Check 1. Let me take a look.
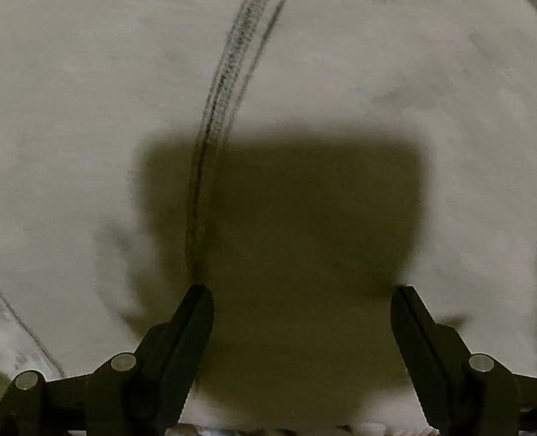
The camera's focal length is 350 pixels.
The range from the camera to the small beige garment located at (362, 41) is 9.3 cm.
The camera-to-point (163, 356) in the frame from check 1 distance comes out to 8.4 cm.
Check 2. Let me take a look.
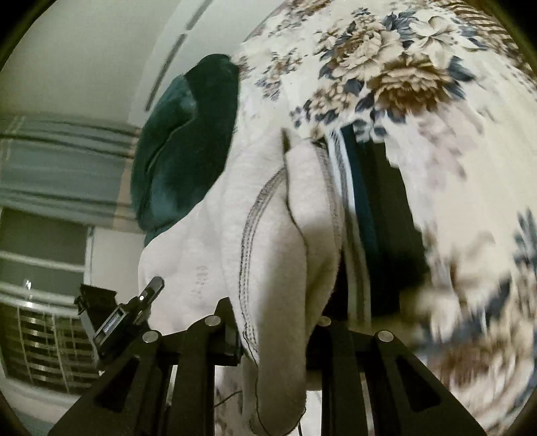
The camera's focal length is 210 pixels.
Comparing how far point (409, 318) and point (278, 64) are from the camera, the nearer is point (409, 318).
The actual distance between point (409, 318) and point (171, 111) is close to 85.6 cm.
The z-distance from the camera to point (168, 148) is 57.4 cm.
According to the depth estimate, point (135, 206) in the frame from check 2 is 82.8 cm from the camera.
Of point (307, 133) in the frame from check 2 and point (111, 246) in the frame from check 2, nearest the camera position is point (307, 133) in the frame from check 2.
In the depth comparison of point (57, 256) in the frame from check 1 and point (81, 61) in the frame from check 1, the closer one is point (81, 61) in the frame from check 1.
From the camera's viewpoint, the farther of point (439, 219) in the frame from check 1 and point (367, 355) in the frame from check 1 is point (367, 355) in the frame from check 1.
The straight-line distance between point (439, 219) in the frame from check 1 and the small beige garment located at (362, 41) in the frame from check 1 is 6.4 cm.
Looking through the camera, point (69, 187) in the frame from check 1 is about 12.9 cm away.
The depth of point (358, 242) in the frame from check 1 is 11.8 cm.
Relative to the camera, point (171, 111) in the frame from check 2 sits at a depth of 61.3 cm.
